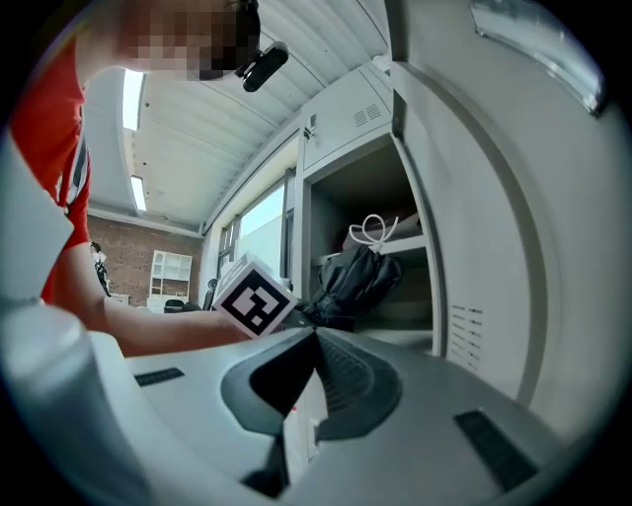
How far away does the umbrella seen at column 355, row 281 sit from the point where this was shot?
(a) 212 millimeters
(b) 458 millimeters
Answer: a
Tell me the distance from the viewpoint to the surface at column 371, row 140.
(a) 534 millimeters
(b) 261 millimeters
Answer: b
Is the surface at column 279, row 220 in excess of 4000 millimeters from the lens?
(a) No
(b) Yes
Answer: a
